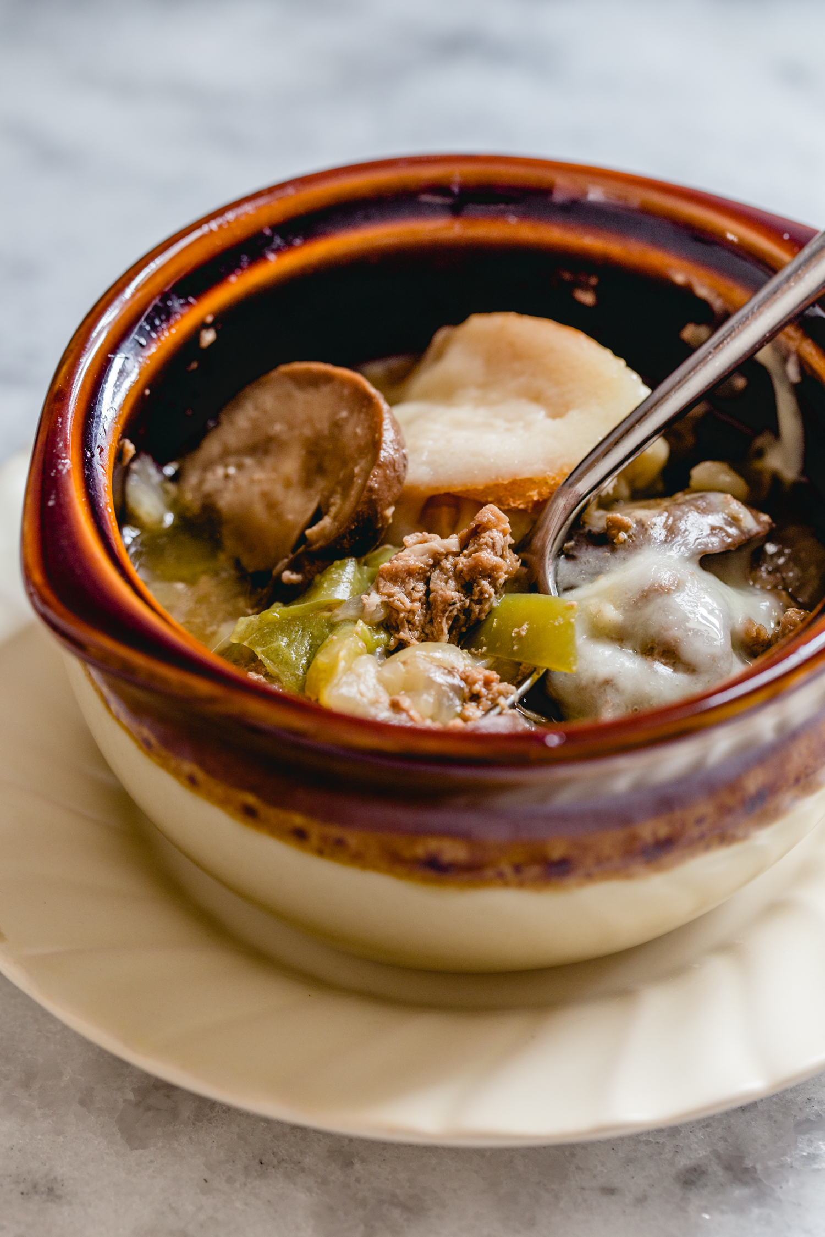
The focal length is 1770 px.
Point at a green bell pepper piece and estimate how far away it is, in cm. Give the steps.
Position in the image: (528, 631)
Opposite edges: (475, 630), (574, 632)
Size in the image = sqrt((574 - 475)^2 + (632 - 630)^2) = 99 px
Actual size ≈ 1.4 cm
Distance from the camera = focal length * actual size / size in the image = 1770 * 1.4 / 99 = 25.0 cm
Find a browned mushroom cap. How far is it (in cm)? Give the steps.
Position in the image: (300, 468)
Opposite edges: (196, 512), (394, 418)
Size in the image = sqrt((394 - 196)^2 + (512 - 418)^2) = 219 px
Actual size ≈ 3.5 cm
Distance from the camera = focal length * actual size / size in the image = 1770 * 3.5 / 219 = 28.3 cm
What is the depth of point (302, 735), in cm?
20.3
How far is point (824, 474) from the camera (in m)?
0.277
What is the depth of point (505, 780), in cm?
20.0
